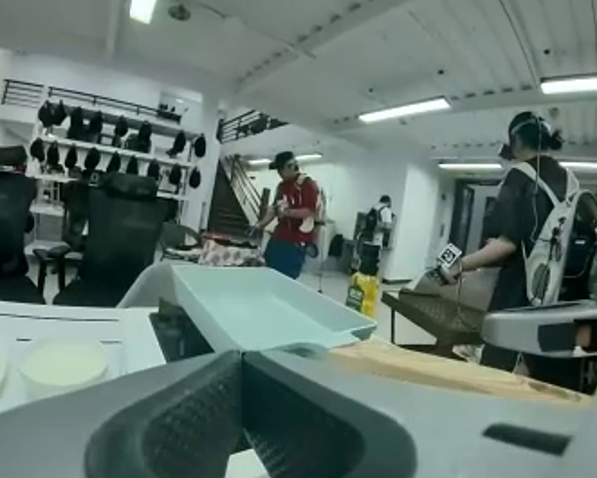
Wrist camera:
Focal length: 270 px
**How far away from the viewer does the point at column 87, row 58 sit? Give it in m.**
Roughly 2.292 meters.

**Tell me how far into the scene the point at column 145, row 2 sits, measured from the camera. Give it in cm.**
139.0 centimeters or so.

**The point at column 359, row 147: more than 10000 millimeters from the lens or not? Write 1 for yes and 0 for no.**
0

